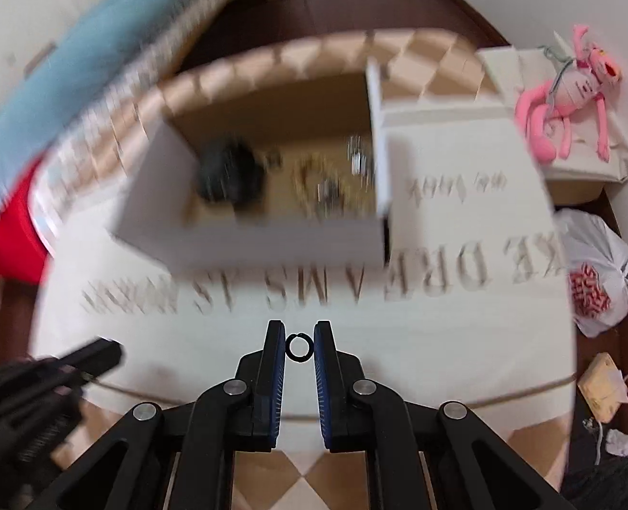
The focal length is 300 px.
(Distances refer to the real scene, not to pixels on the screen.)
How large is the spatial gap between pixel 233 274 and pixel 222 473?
17.4cm

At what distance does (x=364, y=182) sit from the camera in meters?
0.212

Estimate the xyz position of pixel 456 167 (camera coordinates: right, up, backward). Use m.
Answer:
(0.111, 0.067, -0.202)

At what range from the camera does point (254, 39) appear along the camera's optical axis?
4.055 feet

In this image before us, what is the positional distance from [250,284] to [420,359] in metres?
0.125

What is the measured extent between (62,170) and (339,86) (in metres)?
0.482

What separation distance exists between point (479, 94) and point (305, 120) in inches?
6.90

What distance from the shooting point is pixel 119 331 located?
222 mm

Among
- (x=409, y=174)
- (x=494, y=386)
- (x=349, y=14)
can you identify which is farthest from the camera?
(x=349, y=14)

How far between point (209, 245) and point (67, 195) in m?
0.406

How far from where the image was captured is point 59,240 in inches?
12.07

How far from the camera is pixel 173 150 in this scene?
0.228 m

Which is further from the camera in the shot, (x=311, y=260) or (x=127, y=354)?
(x=127, y=354)

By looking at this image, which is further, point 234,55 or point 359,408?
point 234,55

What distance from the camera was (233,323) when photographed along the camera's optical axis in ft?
0.654

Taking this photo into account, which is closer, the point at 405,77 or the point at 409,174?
the point at 409,174

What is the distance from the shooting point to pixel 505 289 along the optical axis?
0.531 ft

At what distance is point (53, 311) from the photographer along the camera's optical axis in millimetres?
259

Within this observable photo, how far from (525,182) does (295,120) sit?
191 mm

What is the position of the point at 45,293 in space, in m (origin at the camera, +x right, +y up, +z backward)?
(-0.365, -0.053, -0.276)

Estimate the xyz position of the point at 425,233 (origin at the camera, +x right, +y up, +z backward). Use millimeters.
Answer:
(76, 14, -190)

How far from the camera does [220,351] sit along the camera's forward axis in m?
0.193

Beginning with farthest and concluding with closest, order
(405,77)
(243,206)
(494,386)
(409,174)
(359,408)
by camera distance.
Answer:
(405,77)
(243,206)
(409,174)
(494,386)
(359,408)
